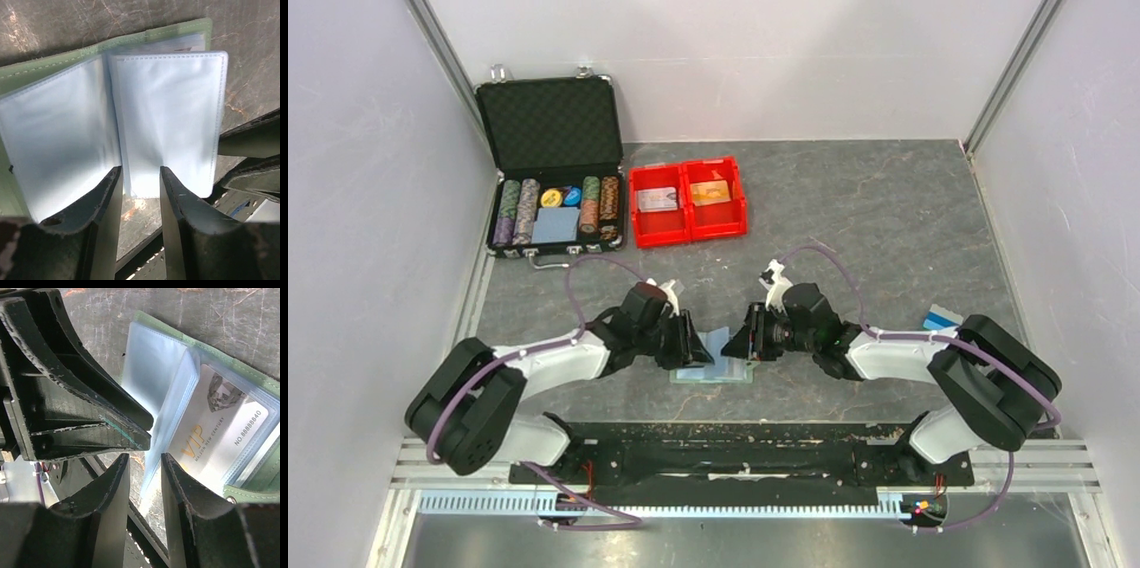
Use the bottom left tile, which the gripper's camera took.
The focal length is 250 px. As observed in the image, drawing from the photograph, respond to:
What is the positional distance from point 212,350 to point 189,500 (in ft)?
0.40

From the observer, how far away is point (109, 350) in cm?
26.5

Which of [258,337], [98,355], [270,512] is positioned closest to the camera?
[270,512]

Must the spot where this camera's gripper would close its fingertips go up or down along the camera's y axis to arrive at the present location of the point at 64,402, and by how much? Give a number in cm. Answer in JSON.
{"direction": "up", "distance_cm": 3.4}

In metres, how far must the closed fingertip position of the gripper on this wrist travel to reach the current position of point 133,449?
0.03

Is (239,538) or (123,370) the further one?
(123,370)

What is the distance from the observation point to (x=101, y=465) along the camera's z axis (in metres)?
0.31

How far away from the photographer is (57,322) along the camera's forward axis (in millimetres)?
165

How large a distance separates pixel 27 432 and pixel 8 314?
0.07 m

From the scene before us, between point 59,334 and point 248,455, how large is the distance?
0.14 m

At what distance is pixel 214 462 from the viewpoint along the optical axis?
0.17 metres

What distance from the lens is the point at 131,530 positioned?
275 mm

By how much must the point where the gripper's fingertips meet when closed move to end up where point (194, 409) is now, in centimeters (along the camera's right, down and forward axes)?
(3.5, -3.0, 2.7)

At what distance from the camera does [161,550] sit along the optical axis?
9.69 inches

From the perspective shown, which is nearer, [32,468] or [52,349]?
[52,349]

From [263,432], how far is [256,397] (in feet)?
0.07

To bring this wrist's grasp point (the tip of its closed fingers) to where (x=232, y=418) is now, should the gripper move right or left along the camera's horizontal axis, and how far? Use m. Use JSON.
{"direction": "right", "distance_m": 0.053}

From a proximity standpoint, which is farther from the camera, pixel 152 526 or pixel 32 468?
pixel 32 468

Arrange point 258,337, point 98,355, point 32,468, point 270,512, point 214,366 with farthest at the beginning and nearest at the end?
point 32,468 > point 98,355 > point 214,366 > point 258,337 > point 270,512

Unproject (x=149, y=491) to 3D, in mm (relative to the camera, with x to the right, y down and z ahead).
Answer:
(9, 60, 239)

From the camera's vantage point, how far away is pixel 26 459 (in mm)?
169

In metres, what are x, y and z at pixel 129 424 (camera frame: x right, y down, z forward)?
(-0.007, -0.002, 0.168)

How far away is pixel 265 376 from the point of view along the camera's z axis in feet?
0.47

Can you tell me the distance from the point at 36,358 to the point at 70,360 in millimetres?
44

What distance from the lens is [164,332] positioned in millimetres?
200

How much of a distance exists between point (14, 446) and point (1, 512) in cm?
14.4

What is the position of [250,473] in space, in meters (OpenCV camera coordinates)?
(0.066, 0.027, 0.149)
